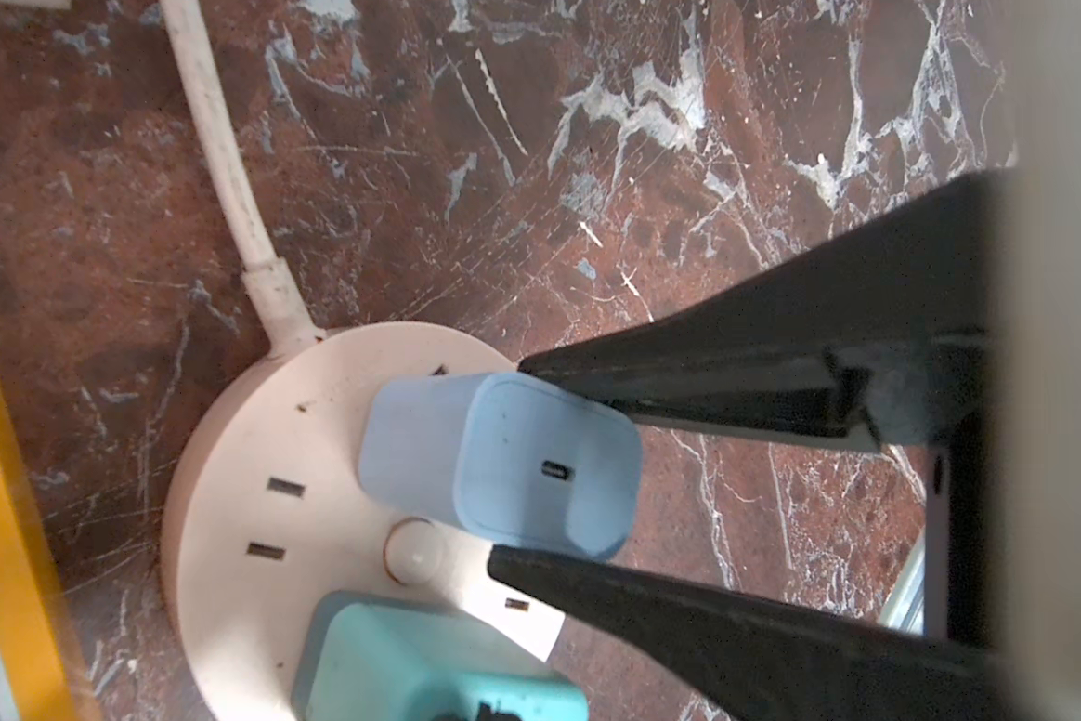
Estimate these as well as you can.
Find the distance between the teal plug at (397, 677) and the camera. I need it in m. Looks like 0.097 m.
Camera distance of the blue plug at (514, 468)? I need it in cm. I'd estimate 10.7 cm.
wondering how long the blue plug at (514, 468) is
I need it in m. Best guess, 0.057 m.
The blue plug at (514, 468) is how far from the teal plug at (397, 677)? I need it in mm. Estimated: 36 mm.
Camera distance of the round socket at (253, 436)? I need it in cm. Roughly 12.5 cm from the viewpoint.
